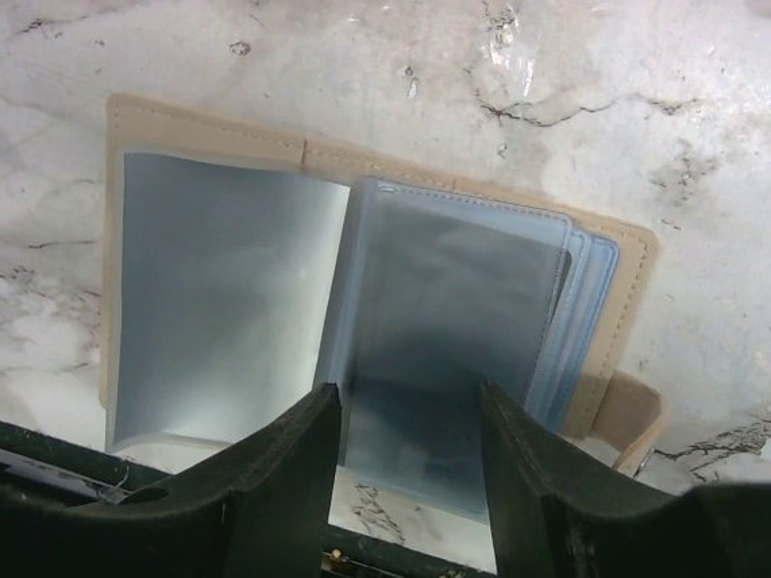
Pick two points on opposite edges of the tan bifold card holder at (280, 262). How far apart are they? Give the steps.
Actual size ~ 9.4 cm
Edges: (348, 467), (404, 164)
Size in pixels = sqrt((404 - 348)**2 + (467 - 164)**2) = 308 px
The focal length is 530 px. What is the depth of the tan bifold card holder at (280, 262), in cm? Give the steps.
Depth = focal length * actual size / size in pixels = 530 * 9.4 / 308 = 16.2 cm
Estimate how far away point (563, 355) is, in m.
0.148
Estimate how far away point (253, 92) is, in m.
0.151
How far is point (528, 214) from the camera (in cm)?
13.9
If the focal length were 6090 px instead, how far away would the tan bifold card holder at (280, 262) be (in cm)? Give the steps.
Depth = focal length * actual size / size in pixels = 6090 * 9.4 / 308 = 185.9 cm
